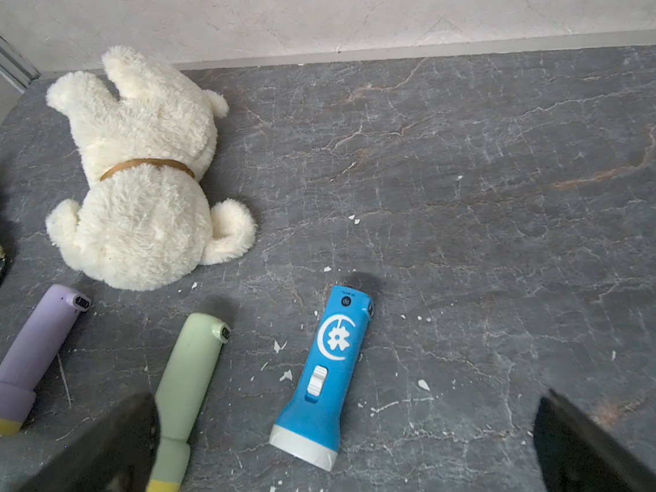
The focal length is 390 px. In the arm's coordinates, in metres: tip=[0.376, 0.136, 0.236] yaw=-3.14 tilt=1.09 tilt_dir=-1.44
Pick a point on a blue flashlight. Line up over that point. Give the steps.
Blue flashlight: pixel (307, 428)
Spot straight below the gripper: (424, 460)
Gap right in the image ≈ -0.073 m
Gap up in the image ≈ 0.015 m
Image right, in the arm's axes = (cos(yaw), sin(yaw)) = (cos(-3.14), sin(-3.14)) = (-1.000, -0.002)
Image up, in the arm's axes = (-sin(yaw), cos(yaw)) = (0.002, -1.000)
Move = gap right * image right + gap up * image up = -0.073 * (-1.000, -0.002) + 0.015 * (0.002, -1.000) = (0.073, -0.015) m
Goal = tip + move = (0.376, 0.136) + (0.073, -0.015) = (0.449, 0.121) m
Length of the move = sqrt(0.073^2 + (-0.015)^2) = 0.075 m
Lined up already (within 0.02 m)? 0.075 >= 0.02, so no
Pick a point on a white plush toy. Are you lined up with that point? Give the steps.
White plush toy: pixel (144, 229)
Spot straight below the gripper: (424, 460)
Gap right in the image ≈ -0.214 m
Gap up in the image ≈ 0.148 m
Image right, in the arm's axes = (cos(yaw), sin(yaw)) = (cos(-3.14), sin(-3.14)) = (-1.000, -0.002)
Image up, in the arm's axes = (-sin(yaw), cos(yaw)) = (0.002, -1.000)
Move = gap right * image right + gap up * image up = -0.214 * (-1.000, -0.002) + 0.148 * (0.002, -1.000) = (0.214, -0.148) m
Goal = tip + move = (0.376, 0.136) + (0.214, -0.148) = (0.590, -0.012) m
Length of the move = sqrt(0.214^2 + (-0.148)^2) = 0.260 m
Lined up (within 0.02 m)? 0.260 >= 0.02, so no
